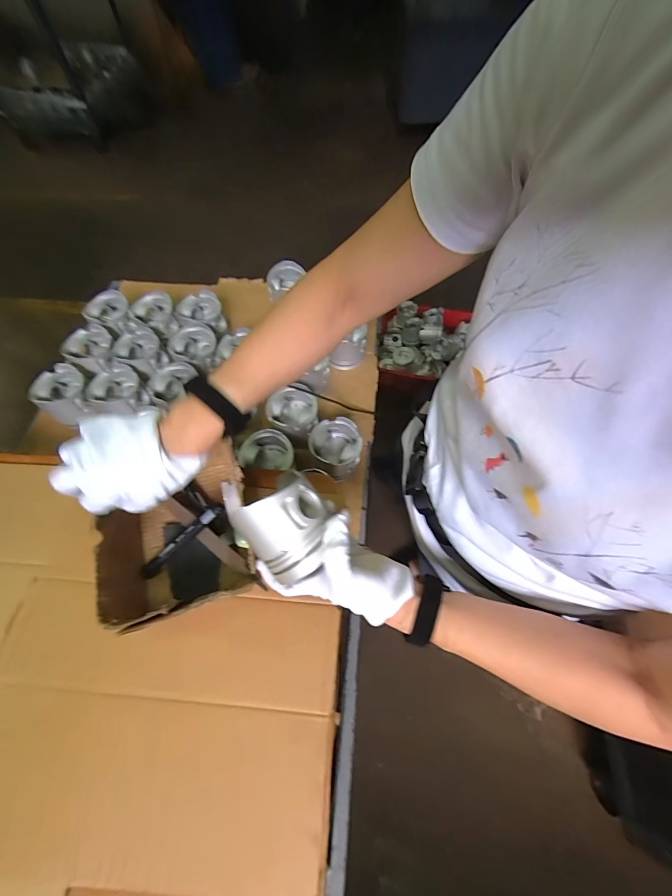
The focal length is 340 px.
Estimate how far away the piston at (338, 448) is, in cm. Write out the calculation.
Opposite edges: (336, 416), (336, 479)
Real span across the view ≈ 11.6 cm
Apparent span = 479 − 416 = 63 px
Distance from the camera = focal length × real span / apparent span = 340 × 11.6 / 63 = 62.6 cm
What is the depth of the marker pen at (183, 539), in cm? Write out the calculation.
Opposite edges: (142, 574), (220, 507)
Real span across the view ≈ 13.7 cm
Apparent span = √((220 − 142)² + (574 − 507)²) = 103 px
Distance from the camera = focal length × real span / apparent span = 340 × 13.7 / 103 = 45.2 cm
